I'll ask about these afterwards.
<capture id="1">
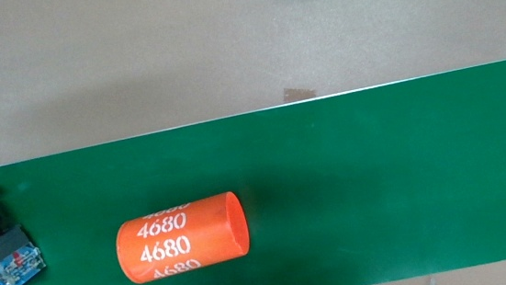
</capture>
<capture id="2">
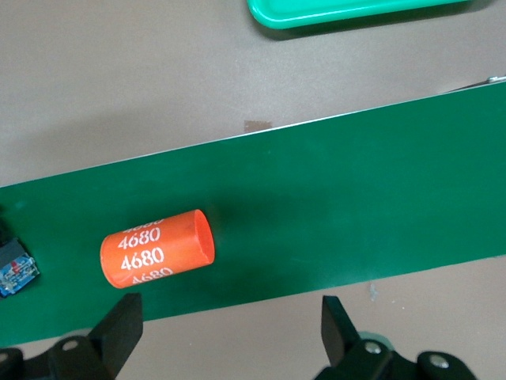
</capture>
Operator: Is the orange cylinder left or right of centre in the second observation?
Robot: Left
